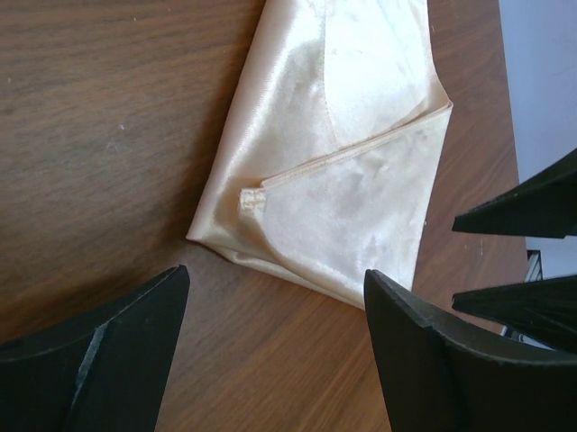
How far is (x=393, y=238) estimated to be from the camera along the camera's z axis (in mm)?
327

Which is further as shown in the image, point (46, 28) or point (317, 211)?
point (317, 211)

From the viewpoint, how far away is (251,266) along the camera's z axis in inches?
8.40

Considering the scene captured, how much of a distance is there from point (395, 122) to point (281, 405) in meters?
0.256

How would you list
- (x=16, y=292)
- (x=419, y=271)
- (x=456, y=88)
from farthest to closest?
(x=456, y=88) > (x=419, y=271) > (x=16, y=292)

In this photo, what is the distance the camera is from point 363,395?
11.82 inches

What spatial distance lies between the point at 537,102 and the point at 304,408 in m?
0.652

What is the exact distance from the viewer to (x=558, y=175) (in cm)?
18.9

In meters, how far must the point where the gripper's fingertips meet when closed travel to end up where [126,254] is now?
0.073

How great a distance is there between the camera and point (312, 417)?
0.256 meters

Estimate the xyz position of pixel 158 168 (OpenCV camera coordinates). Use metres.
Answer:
(-0.067, -0.025, 0.174)

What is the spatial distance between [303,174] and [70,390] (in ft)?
0.627

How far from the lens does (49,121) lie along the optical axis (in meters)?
0.142

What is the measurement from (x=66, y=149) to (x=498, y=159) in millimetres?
582

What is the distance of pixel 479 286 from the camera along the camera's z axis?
0.496 metres

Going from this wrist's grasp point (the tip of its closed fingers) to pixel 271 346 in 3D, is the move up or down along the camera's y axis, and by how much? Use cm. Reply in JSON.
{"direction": "down", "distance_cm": 5.8}

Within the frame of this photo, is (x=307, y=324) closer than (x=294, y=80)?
No

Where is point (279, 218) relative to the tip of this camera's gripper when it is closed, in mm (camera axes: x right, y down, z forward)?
(-2, -25, 77)

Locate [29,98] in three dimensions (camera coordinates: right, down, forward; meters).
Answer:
(-0.105, -0.048, 0.137)

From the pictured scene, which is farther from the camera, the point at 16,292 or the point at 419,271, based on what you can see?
the point at 419,271

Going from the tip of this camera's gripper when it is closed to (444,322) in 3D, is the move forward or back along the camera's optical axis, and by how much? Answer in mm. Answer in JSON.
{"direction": "back", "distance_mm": 59}

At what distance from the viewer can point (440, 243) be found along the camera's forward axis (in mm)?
400

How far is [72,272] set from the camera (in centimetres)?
14.9

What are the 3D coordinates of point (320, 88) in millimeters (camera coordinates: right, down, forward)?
(19, -93, 251)

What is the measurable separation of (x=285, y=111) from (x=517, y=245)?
595mm

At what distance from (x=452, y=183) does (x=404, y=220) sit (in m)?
0.127

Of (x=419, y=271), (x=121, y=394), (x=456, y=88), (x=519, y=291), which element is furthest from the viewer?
(x=456, y=88)
